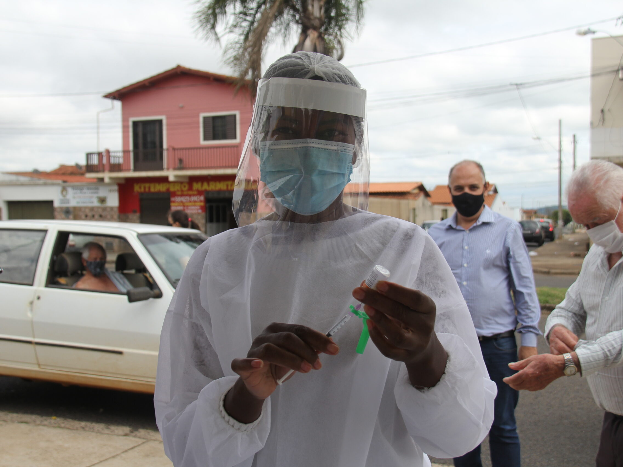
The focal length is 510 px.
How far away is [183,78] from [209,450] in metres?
22.8

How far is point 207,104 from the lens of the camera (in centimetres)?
2185

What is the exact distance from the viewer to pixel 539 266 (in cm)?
1723

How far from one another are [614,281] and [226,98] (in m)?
20.8

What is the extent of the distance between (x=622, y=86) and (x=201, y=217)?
16.7m

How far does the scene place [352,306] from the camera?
117 cm

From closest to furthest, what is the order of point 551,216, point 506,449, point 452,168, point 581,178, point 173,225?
point 581,178, point 506,449, point 452,168, point 173,225, point 551,216

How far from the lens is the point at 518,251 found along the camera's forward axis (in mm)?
3342

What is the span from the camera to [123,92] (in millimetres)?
22287

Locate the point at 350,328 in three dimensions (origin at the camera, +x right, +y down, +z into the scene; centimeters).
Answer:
(9, 23, 122)

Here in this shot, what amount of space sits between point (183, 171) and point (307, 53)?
2118 centimetres

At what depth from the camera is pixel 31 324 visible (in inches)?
180

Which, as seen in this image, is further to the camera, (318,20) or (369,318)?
(318,20)

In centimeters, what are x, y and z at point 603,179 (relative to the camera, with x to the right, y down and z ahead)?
(135, -25, 232)

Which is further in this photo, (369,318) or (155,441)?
(155,441)

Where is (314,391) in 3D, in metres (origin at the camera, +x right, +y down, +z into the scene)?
(0.01, 0.38, 1.22)

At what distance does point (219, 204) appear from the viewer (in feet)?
73.8

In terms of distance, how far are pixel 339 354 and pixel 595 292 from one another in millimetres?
1739

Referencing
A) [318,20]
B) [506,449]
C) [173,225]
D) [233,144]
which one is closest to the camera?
[506,449]

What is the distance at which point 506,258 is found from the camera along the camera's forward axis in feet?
11.0

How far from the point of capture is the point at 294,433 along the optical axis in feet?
4.00

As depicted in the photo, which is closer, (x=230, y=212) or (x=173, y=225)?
(x=173, y=225)

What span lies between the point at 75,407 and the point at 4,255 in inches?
64.1
